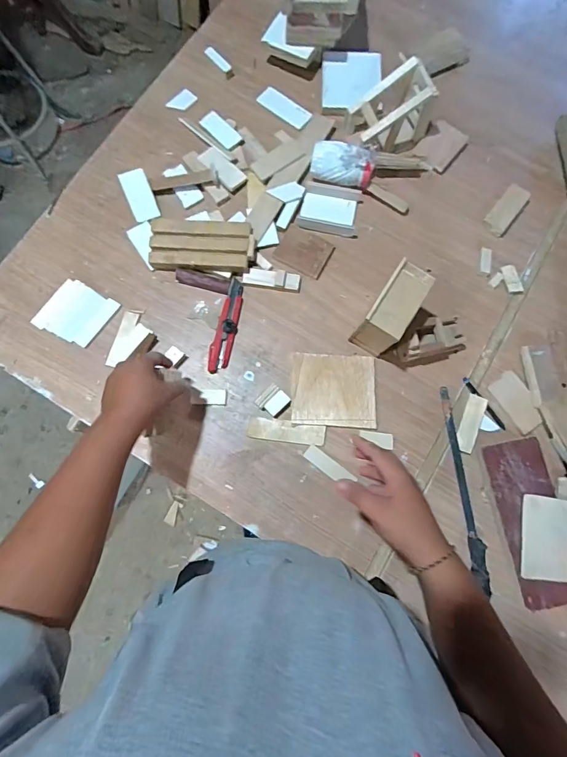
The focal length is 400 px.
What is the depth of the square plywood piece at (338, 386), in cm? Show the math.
Opposite edges: (290, 391), (375, 391)
Actual size across the line of sight ≈ 13.7 cm
Size in pixels = 375 - 290 = 85 px
Depth = focal length * actual size / size in pixels = 400 * 13.7 / 85 = 64.5 cm
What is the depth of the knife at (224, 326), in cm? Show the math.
Opposite edges: (239, 281), (213, 374)
Actual size across the line of sight ≈ 15.7 cm
Size in pixels = sqrt((239 - 213)^2 + (374 - 281)^2) = 97 px
Depth = focal length * actual size / size in pixels = 400 * 15.7 / 97 = 64.7 cm
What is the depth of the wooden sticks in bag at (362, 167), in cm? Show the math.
Opposite edges: (314, 146), (430, 170)
Actual size across the line of sight ≈ 20.7 cm
Size in pixels = sqrt((430 - 314)^2 + (170 - 146)^2) = 118 px
Depth = focal length * actual size / size in pixels = 400 * 20.7 / 118 = 70.2 cm
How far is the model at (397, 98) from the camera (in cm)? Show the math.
Opposite edges: (348, 132), (423, 65)
Actual size across the line of sight ≈ 17.4 cm
Size in pixels = sqrt((423 - 348)^2 + (132 - 65)^2) = 101 px
Depth = focal length * actual size / size in pixels = 400 * 17.4 / 101 = 68.9 cm
